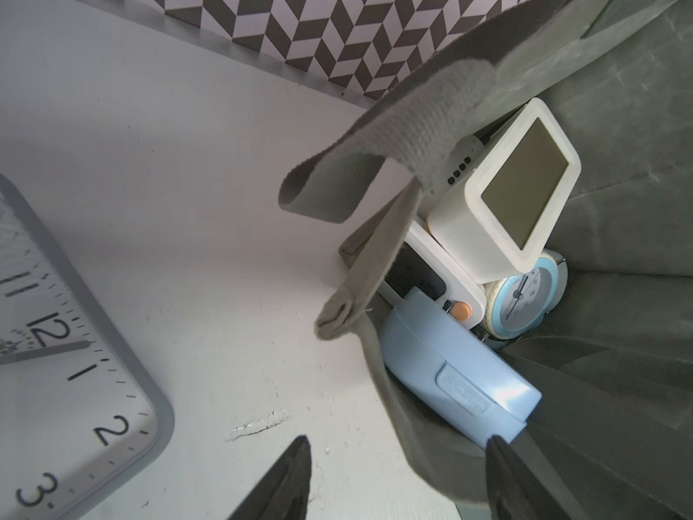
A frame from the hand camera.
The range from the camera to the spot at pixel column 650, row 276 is 20.4 cm.
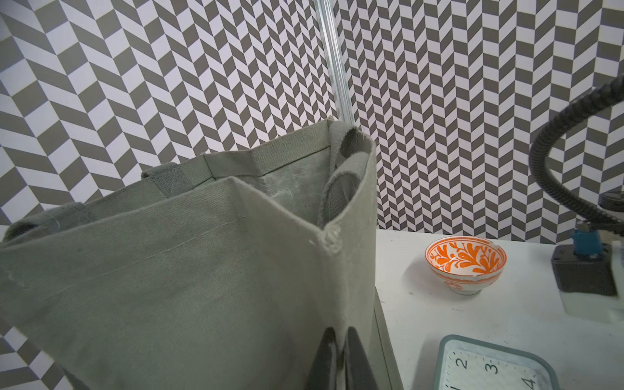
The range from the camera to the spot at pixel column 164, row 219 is 12.9 cm.
